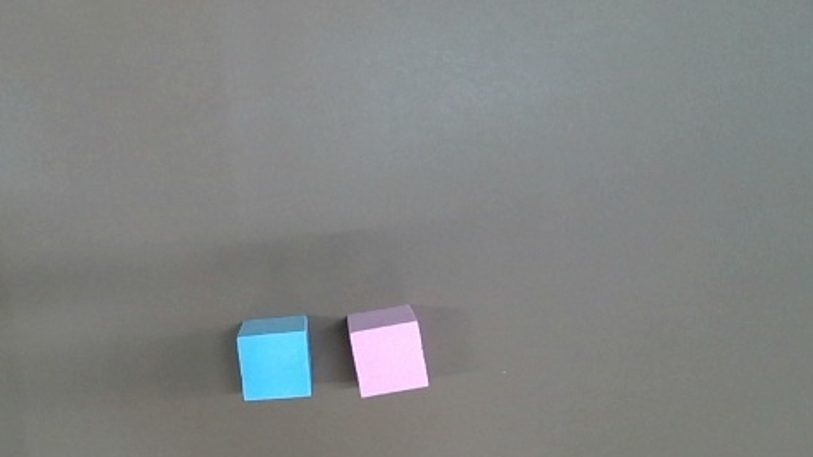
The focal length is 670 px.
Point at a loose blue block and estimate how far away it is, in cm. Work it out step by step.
Location: (275, 358)
Edges: (238, 361), (312, 356)
Size in pixels = √((312 − 238)² + (361 − 356)²) = 74 px
Physical size ≈ 6.5 cm
Depth = focal length × physical size / size in pixels = 670 × 6.5 / 74 = 58.9 cm
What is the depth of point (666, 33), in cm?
59.1
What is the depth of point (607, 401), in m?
0.639
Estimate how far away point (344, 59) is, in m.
0.605
